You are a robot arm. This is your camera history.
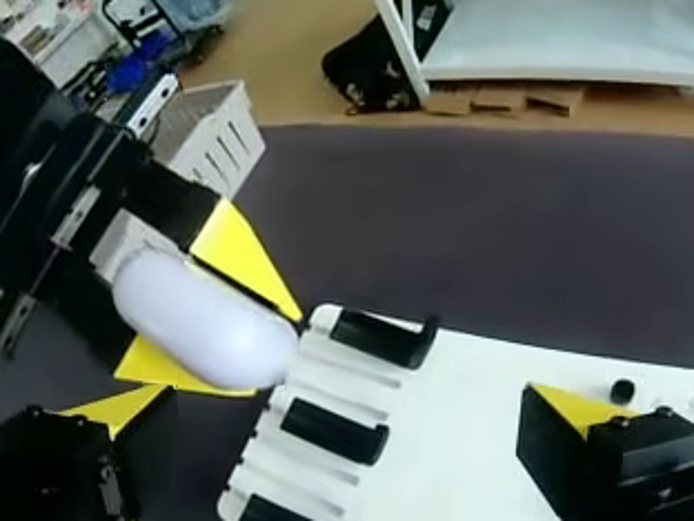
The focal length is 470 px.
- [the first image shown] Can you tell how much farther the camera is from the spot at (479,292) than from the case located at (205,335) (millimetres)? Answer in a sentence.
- I'd say 162 mm.
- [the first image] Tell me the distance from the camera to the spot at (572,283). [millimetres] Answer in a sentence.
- The camera is 254 mm from the spot at (572,283).
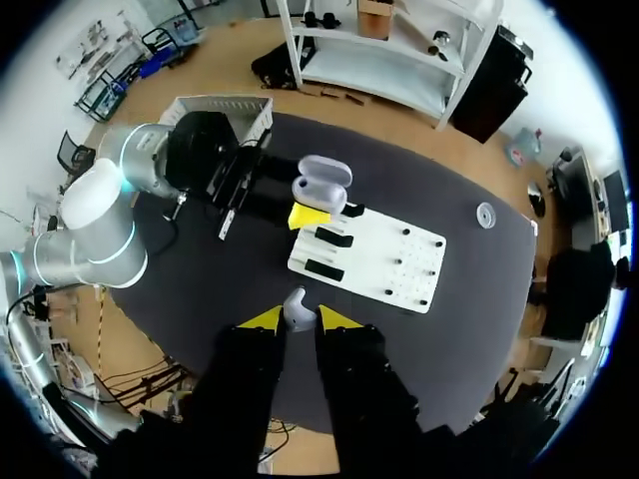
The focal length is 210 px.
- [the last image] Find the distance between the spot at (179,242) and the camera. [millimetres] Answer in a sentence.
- The spot at (179,242) sits about 425 mm away.
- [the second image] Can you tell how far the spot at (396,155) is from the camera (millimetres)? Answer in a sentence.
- That's 424 mm.
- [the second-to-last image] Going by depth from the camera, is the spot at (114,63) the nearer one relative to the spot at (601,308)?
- No
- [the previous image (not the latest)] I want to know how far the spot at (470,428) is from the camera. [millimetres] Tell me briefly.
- Roughly 229 mm.
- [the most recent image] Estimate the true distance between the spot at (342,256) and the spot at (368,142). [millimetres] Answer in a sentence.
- It comes to 267 mm.
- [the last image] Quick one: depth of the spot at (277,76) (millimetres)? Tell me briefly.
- Approximately 1302 mm.
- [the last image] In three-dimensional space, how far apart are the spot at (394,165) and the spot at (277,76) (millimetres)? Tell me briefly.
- approx 1454 mm
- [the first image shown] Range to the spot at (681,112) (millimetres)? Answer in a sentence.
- It's 1124 mm away.
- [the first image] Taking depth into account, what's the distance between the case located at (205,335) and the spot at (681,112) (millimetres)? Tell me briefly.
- ~1534 mm
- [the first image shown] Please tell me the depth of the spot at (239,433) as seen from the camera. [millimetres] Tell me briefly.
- About 291 mm from the camera.
